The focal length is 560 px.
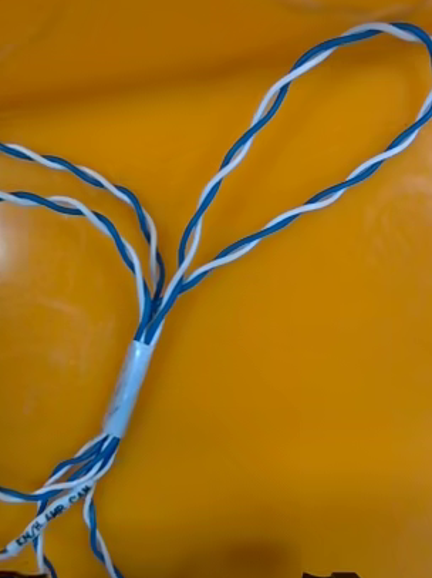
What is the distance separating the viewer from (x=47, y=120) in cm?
10.5

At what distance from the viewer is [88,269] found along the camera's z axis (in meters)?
0.108

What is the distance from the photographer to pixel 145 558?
0.114 metres

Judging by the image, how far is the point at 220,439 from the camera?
11.1 cm

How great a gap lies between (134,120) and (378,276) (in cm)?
5.4

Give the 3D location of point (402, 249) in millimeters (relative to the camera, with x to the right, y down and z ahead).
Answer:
(35, -7, 108)

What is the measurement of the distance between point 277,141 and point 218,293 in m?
0.030

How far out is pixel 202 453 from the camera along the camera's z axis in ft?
0.366

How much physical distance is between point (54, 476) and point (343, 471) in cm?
5.8

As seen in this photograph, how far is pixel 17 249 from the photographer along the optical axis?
0.353ft

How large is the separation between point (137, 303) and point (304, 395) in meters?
0.037

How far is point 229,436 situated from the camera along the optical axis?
111 mm

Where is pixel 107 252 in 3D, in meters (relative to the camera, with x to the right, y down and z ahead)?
(-0.021, -0.007, 0.108)

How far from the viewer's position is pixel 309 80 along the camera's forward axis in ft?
0.342

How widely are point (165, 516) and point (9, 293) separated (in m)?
0.055

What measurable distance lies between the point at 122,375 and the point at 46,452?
0.082 feet

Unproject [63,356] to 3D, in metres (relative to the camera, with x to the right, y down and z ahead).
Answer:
(-0.030, 0.013, 0.110)

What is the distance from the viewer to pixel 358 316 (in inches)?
4.28
